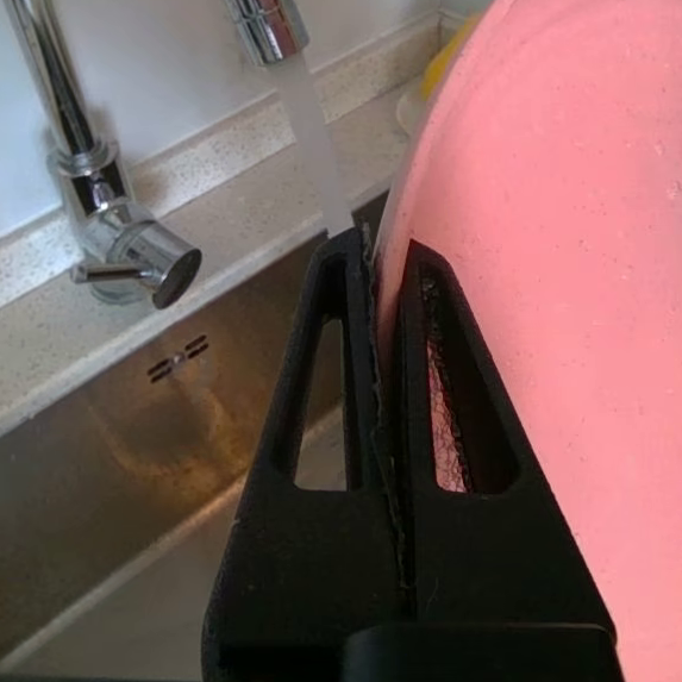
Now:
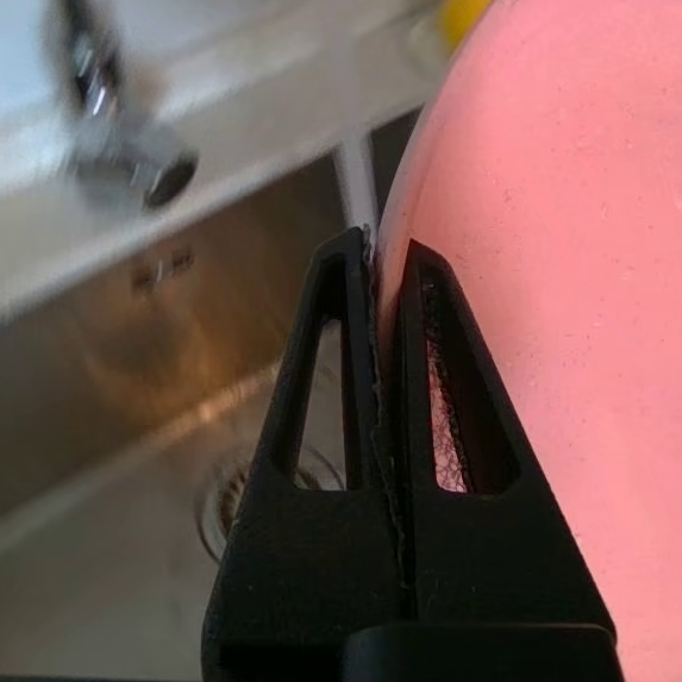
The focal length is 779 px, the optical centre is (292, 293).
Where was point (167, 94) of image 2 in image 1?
[167, 188]
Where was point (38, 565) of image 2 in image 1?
[81, 662]
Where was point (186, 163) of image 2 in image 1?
[192, 252]
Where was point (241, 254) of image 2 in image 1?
[253, 333]
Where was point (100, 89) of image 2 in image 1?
[103, 193]
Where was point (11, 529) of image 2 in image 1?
[52, 627]
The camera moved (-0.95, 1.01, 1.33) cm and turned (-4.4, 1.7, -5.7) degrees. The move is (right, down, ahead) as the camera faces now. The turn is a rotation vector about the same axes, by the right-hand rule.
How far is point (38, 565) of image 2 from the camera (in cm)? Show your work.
Match in image 1: (81, 662)
Lens distortion: small
With the camera's turn undone = (81, 662) rotated by (4.4, -1.7, 5.7) degrees = (31, 571)
Shift in x = 31 − 38 = -7 px, too small to triangulate
Depth by eye ≈ 55.8 cm
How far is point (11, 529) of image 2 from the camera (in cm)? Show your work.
Match in image 1: (52, 627)
Lens distortion: small
With the camera's turn undone = (52, 627) rotated by (4.4, -1.7, 5.7) degrees = (5, 536)
Shift in y = 536 − 529 = 7 px, too small to triangulate
Depth by eye ≈ 57.3 cm
